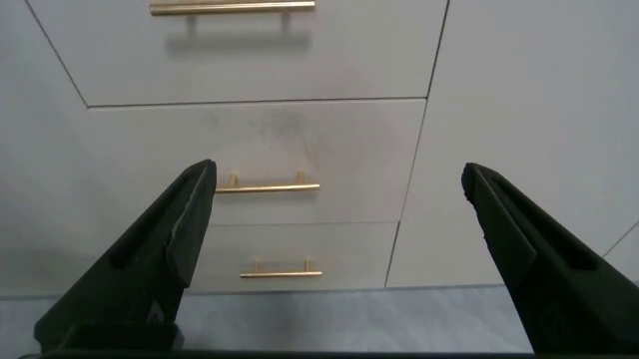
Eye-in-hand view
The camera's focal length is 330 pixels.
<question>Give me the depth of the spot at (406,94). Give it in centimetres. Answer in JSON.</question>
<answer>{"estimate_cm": 36.9}</answer>
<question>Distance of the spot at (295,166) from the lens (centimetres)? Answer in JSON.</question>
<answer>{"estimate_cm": 43.5}</answer>
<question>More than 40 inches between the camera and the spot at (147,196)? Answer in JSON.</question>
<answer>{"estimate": false}</answer>
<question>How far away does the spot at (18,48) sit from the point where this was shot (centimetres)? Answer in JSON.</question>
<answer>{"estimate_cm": 31.0}</answer>
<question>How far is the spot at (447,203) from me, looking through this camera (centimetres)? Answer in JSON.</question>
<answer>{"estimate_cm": 51.3}</answer>
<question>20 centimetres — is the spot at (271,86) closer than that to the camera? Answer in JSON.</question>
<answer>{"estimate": false}</answer>
